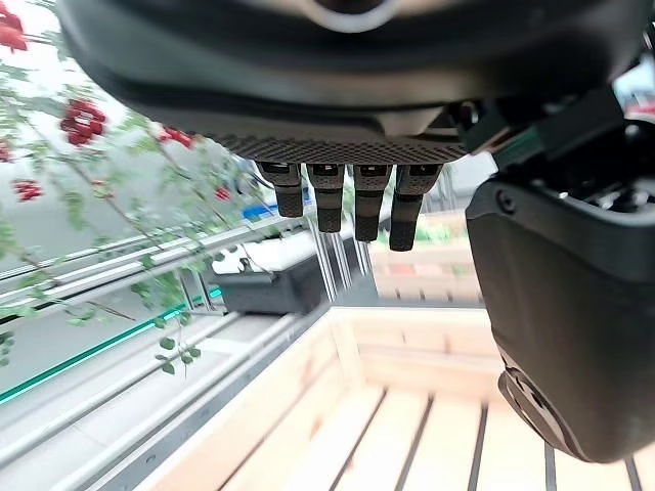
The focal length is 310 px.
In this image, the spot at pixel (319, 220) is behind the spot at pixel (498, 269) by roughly 11 cm.
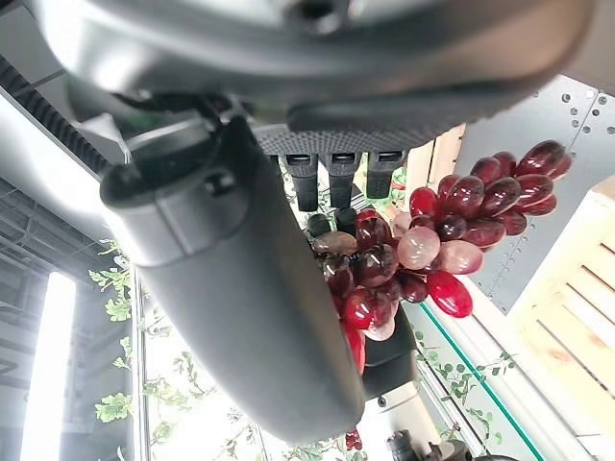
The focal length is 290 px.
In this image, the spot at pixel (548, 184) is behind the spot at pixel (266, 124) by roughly 9 cm.
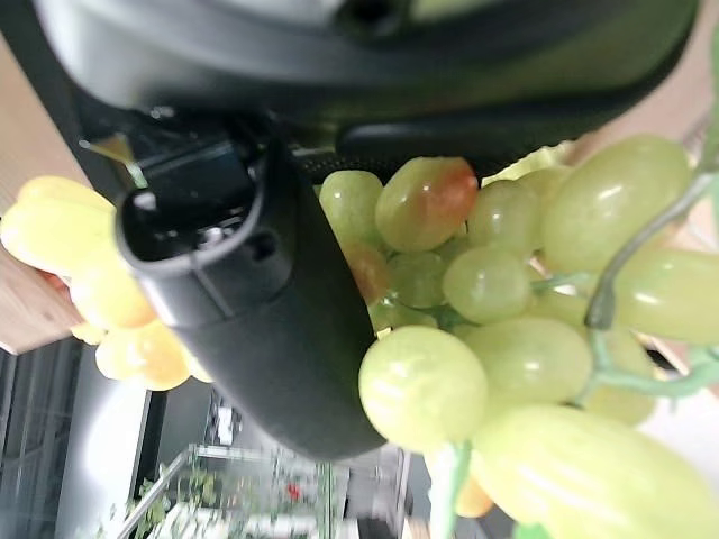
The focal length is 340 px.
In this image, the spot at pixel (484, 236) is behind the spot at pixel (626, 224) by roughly 2 cm.
